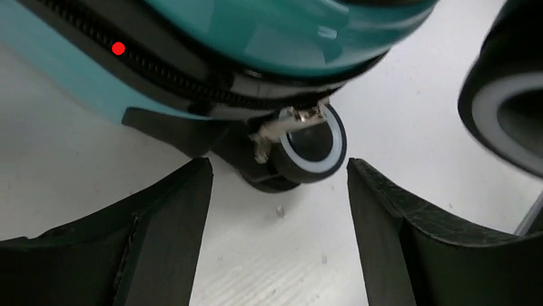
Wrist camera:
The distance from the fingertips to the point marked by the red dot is 80 mm.
